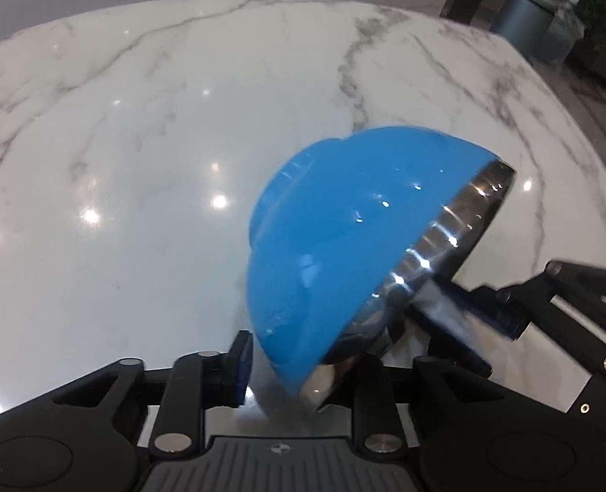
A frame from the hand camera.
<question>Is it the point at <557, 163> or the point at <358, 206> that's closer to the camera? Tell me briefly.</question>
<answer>The point at <358, 206> is closer to the camera.</answer>
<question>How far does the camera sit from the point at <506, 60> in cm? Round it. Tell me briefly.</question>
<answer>Close to 44 cm.</answer>
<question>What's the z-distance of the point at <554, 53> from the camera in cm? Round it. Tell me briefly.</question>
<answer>It's 142 cm away.</answer>
